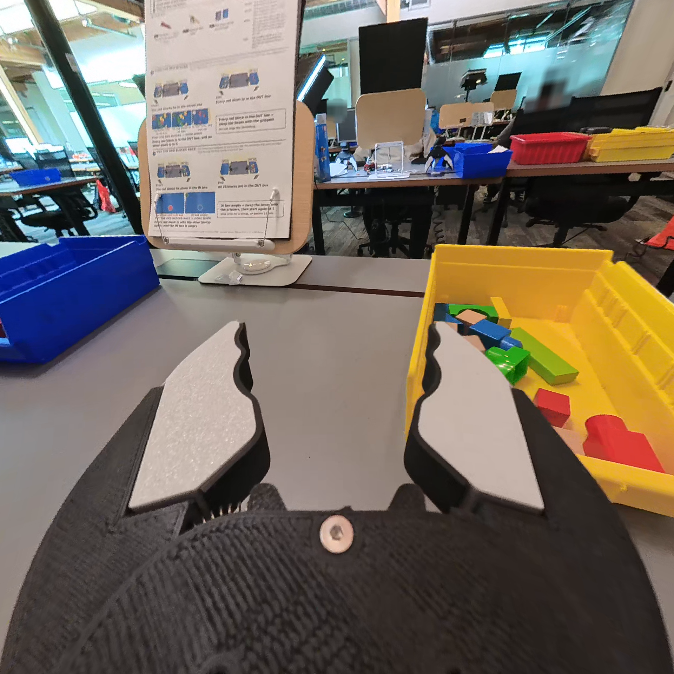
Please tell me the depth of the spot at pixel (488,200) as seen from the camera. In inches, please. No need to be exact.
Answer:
136 inches
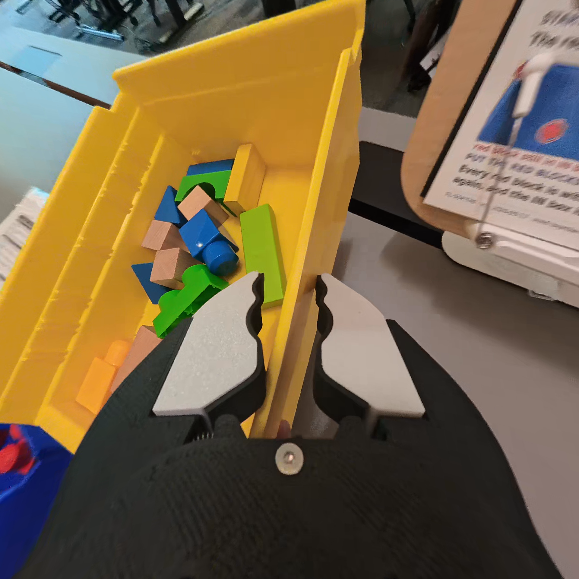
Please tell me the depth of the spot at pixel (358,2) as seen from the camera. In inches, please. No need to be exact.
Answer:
5 inches
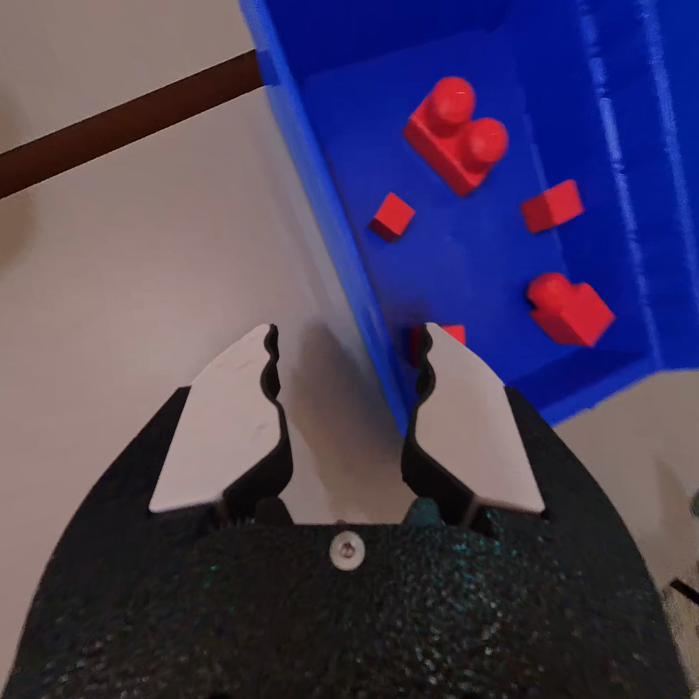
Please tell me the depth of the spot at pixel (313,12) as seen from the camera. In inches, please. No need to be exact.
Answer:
6 inches
